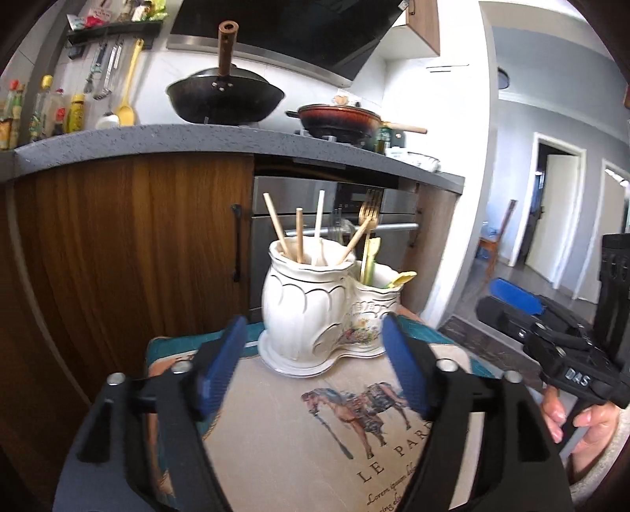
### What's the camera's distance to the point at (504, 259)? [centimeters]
270.9 centimeters.

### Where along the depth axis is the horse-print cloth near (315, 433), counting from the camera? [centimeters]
19.7 centimeters.

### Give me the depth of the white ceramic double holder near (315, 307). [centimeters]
21.9 centimeters.

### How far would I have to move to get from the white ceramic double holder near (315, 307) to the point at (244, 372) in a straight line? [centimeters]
13.0 centimeters.

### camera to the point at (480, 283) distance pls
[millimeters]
1959 millimeters.

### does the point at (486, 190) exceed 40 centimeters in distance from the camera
Yes.

